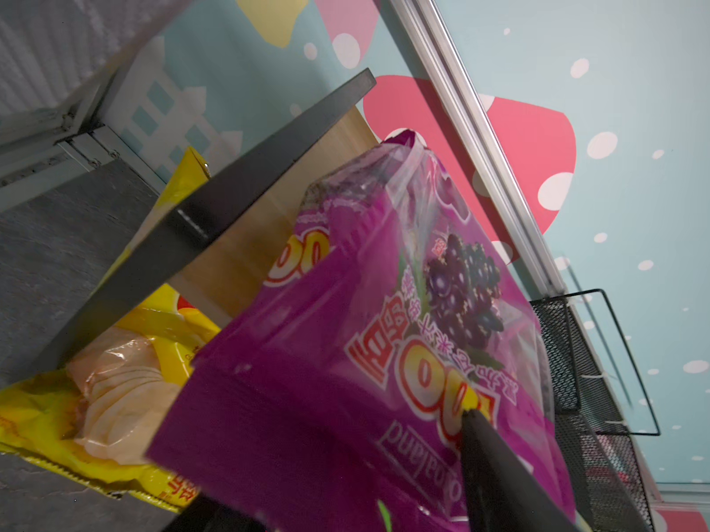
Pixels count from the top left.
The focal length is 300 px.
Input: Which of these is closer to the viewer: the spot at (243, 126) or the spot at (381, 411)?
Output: the spot at (381, 411)
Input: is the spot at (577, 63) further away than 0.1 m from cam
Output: yes
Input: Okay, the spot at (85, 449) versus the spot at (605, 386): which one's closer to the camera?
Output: the spot at (85, 449)
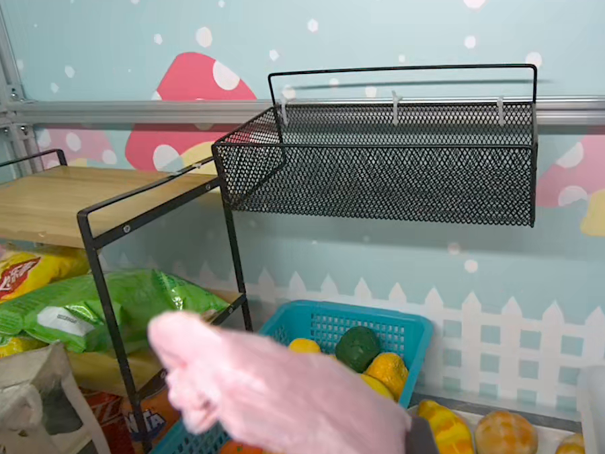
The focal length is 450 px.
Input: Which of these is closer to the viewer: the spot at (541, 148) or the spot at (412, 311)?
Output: the spot at (541, 148)
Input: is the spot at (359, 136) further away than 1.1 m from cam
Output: no
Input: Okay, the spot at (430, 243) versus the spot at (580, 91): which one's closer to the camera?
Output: the spot at (580, 91)
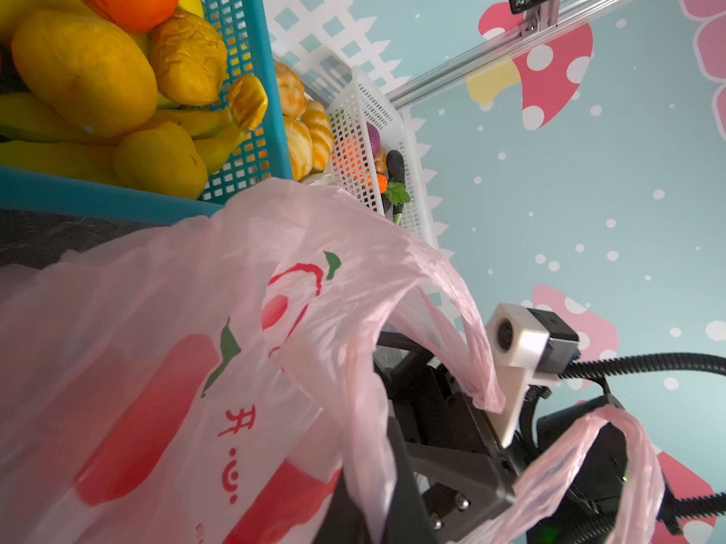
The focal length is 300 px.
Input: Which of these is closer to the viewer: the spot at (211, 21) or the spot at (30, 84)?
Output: the spot at (30, 84)
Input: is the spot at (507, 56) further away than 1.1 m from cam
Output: no
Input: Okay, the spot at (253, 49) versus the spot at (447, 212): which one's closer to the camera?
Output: the spot at (253, 49)
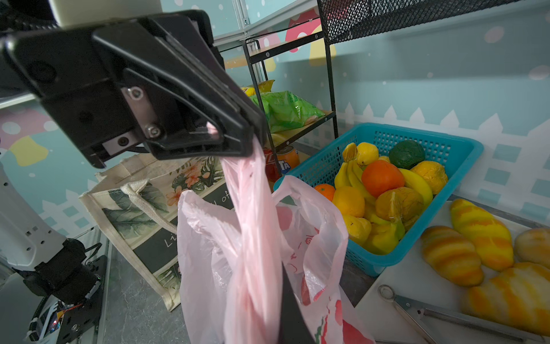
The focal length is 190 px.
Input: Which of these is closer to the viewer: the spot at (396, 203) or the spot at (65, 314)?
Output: the spot at (396, 203)
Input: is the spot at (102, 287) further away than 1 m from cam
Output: no
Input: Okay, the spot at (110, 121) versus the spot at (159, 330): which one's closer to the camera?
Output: the spot at (110, 121)
